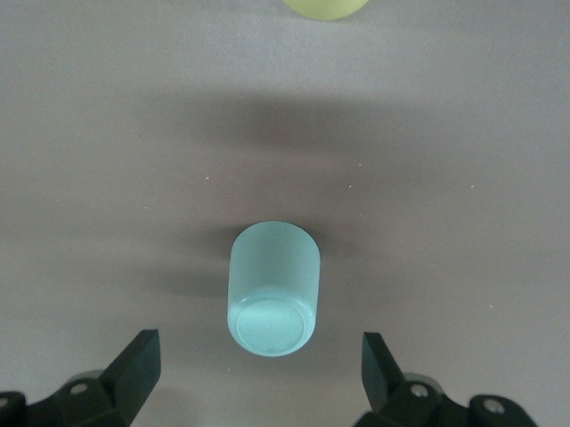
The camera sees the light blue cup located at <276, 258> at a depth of 24 cm.
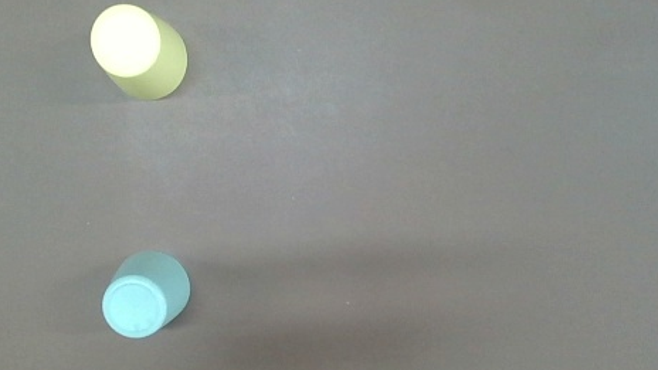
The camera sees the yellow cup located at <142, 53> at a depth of 44 cm.
